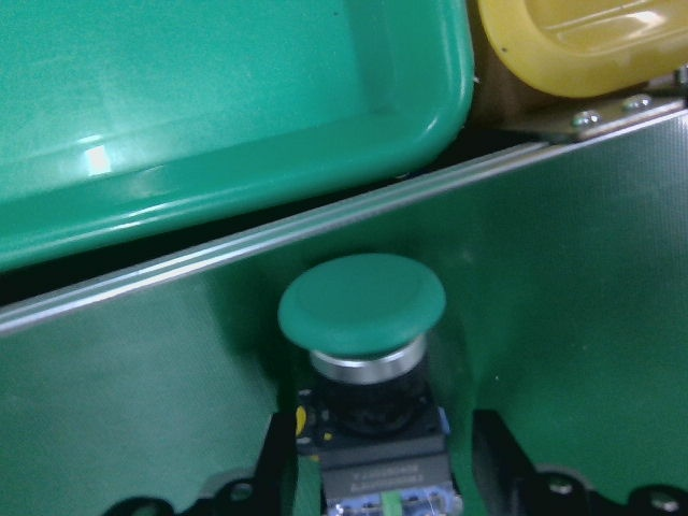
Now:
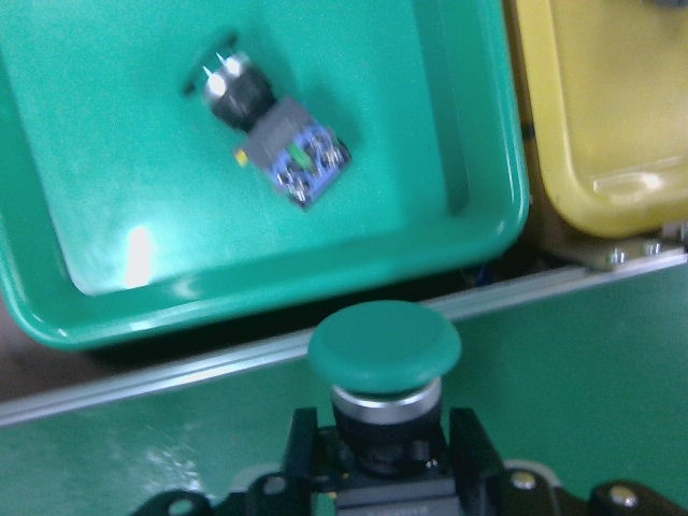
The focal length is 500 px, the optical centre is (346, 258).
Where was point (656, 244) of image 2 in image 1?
[643, 100]
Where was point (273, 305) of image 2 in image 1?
[129, 230]
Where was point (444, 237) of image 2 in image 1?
[358, 121]
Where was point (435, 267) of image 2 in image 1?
[345, 161]
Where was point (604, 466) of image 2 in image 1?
[574, 408]
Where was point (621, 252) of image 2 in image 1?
[593, 115]
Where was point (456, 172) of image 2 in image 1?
[368, 28]
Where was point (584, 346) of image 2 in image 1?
[541, 251]
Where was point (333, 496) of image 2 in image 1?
on the gripper
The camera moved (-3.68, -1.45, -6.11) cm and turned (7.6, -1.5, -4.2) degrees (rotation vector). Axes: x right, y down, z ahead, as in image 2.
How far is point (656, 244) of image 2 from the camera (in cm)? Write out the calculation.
In image 1: (643, 100)
Lens distortion: small
Without the rotation = (643, 100) rotated by (-7.6, 1.5, 4.2) degrees = (660, 190)
Shift in y = 190 − 244 = -54 px
Pixels from centre = 190 − 258 = -68 px
Depth = (focal length × move down − pixels from centre × move ahead) / shift = (500 × (-1.45) − (-68) × (-6.11)) / (-54) = (-725 − 415.48) / (-54) = -1140.48 / (-54) = 21.1 cm
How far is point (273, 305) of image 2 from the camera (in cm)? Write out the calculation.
In image 1: (129, 230)
Lens distortion: small
Without the rotation = (129, 230) rotated by (-7.6, 1.5, 4.2) degrees = (145, 281)
Shift in x = 145 − 273 = -128 px
Pixels from centre = 145 − 346 = -201 px
Depth = (focal length × move right − pixels from centre × move ahead) / shift = (500 × (-3.68) − (-201) × (-6.11)) / (-128) = (-1840 − 1228.11) / (-128) = -3068.11 / (-128) = 24.0 cm
